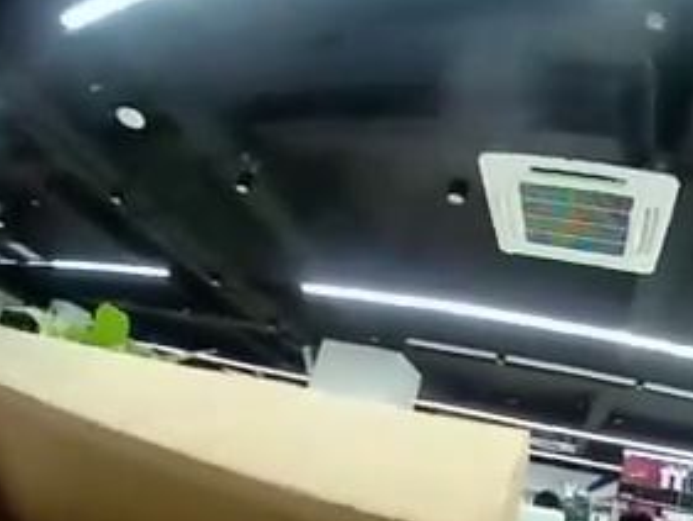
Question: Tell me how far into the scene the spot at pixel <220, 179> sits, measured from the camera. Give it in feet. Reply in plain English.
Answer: Maybe 11.9 feet.

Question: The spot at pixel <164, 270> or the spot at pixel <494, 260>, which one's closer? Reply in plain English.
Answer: That's the spot at pixel <494, 260>.

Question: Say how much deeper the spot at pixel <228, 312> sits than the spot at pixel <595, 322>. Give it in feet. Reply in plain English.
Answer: Estimated 6.1 feet.

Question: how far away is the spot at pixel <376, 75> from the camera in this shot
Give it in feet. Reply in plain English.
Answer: The depth is 8.0 feet.

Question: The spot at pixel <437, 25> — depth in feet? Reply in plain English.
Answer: The depth is 6.8 feet.

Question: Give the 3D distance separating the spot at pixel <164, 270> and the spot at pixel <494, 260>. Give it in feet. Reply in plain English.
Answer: Approximately 11.2 feet.

